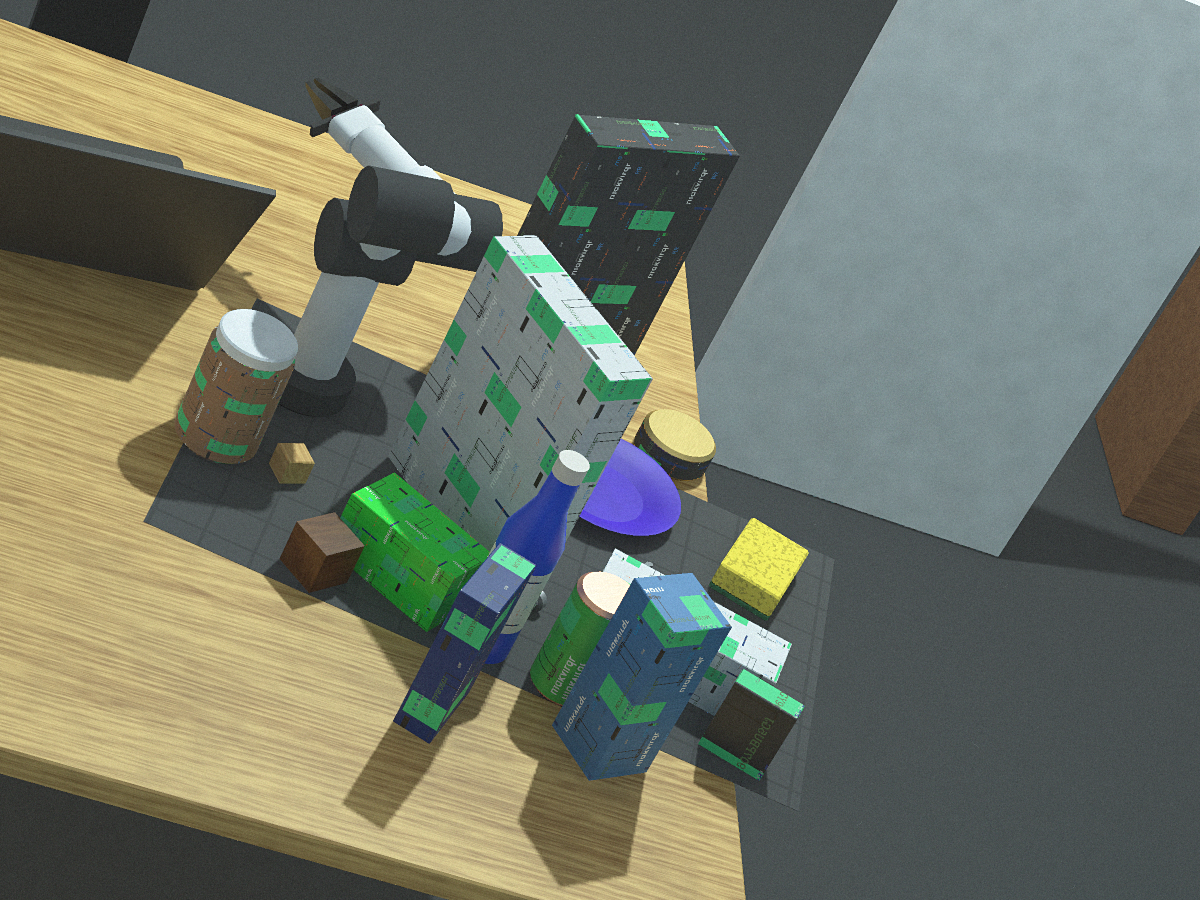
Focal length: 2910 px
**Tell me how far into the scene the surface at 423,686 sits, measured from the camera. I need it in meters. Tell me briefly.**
That's 2.59 metres.

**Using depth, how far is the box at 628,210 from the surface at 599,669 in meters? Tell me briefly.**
Around 0.62 metres, point to point.

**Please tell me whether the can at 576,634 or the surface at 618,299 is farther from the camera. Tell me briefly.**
The surface at 618,299 is farther.

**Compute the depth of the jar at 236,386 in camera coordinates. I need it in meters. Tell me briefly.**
Roughly 2.74 metres from the viewpoint.

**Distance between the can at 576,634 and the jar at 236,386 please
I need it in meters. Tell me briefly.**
Roughly 0.40 metres in a straight line.

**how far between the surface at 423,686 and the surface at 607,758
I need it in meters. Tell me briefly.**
About 0.19 metres.

